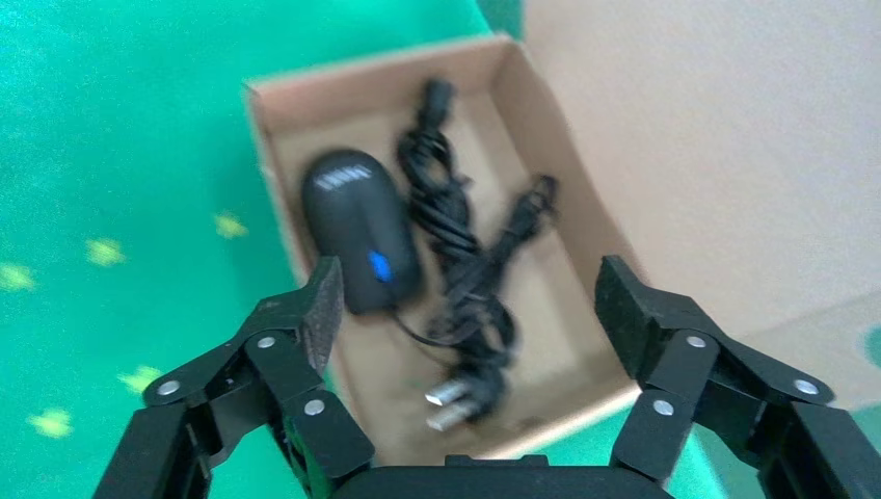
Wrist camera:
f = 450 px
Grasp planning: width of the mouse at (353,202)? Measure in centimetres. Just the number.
6.3
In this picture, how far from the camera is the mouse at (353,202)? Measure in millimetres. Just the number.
284
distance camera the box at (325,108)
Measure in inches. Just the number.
12.7
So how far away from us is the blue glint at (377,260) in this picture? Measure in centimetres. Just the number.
28.4
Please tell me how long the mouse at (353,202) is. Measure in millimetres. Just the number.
109
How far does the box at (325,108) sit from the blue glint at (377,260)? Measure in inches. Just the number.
4.8
